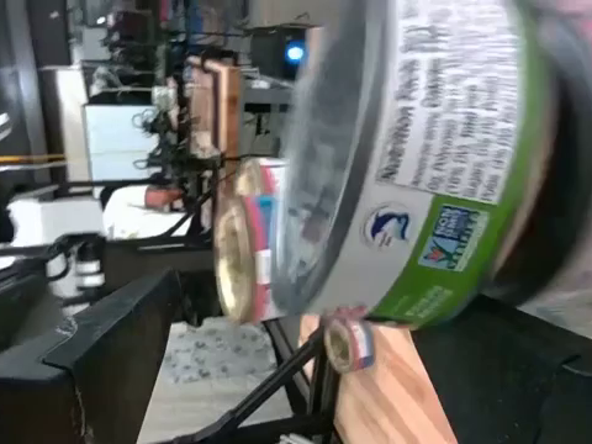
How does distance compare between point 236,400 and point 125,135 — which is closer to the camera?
point 236,400

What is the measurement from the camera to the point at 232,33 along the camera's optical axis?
10.202ft

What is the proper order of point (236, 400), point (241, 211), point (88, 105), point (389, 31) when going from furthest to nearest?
1. point (88, 105)
2. point (236, 400)
3. point (241, 211)
4. point (389, 31)

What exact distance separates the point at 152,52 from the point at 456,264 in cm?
391.1

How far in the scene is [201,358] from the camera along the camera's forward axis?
3450 millimetres

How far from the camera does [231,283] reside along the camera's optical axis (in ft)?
0.785

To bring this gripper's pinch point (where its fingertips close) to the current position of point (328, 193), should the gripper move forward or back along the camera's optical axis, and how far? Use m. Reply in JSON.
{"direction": "back", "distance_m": 0.026}

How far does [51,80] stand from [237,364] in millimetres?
3072

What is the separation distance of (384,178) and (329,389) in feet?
2.499

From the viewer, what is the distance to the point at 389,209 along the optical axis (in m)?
0.072

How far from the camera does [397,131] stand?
2.70 inches

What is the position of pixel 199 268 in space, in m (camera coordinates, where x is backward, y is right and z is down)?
(-0.565, -0.139, 0.066)

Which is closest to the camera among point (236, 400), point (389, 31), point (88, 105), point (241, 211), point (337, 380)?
point (389, 31)

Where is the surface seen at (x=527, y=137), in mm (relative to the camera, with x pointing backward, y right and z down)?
(-71, 39, -14)

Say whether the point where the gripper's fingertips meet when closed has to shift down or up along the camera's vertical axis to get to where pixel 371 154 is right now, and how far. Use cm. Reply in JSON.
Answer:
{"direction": "up", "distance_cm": 2.9}

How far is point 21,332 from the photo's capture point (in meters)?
0.163

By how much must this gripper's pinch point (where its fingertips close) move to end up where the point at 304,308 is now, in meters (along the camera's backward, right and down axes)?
(0.027, 0.002, 0.000)

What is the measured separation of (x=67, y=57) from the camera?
3432 mm

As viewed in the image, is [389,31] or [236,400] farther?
[236,400]

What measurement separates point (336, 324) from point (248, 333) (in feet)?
11.087

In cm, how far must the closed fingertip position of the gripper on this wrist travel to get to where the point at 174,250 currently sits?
47.5

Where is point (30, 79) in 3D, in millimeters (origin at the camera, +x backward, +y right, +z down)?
(-3444, -2450, -1316)

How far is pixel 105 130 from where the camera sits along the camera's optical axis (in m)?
3.507

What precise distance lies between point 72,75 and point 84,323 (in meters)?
4.168

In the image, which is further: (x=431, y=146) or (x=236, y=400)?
(x=236, y=400)

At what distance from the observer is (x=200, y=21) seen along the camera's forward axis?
324.5 cm
